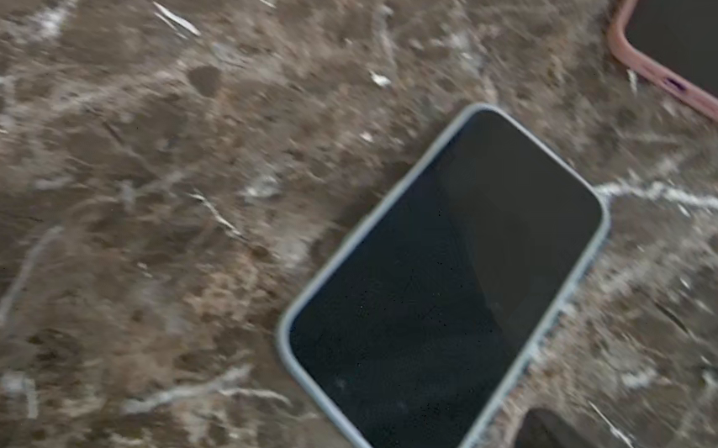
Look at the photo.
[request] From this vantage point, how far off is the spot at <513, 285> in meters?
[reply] 0.258 meters
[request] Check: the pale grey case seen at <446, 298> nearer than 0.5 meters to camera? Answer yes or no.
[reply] Yes
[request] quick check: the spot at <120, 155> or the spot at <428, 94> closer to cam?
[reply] The spot at <120, 155>
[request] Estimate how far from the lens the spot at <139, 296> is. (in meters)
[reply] 0.214 meters
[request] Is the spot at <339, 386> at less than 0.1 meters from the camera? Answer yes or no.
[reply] No
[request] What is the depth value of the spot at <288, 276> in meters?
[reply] 0.237 meters
